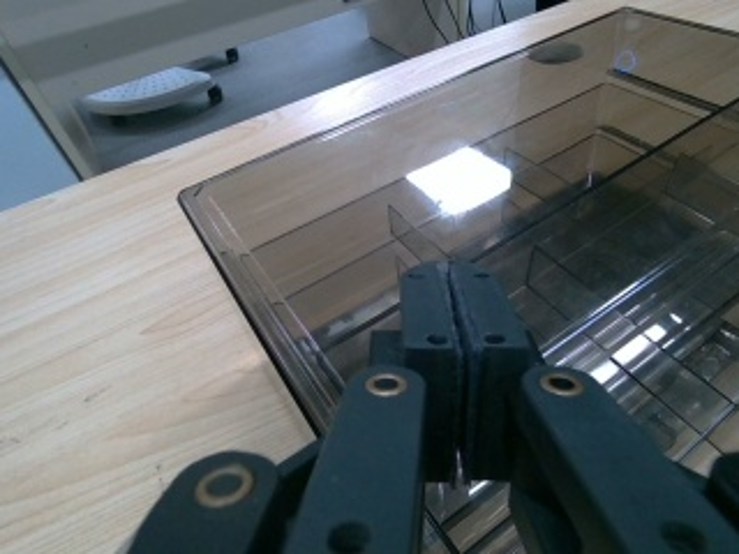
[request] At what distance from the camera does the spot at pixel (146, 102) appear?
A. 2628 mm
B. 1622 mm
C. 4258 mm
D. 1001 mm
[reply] B.
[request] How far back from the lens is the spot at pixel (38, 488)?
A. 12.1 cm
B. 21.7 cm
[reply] B.
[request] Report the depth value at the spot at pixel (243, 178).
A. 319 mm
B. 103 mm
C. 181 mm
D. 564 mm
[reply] C.
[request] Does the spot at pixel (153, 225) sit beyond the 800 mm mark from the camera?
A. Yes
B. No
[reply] B.
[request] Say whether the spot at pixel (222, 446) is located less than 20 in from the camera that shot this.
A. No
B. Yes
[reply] B.
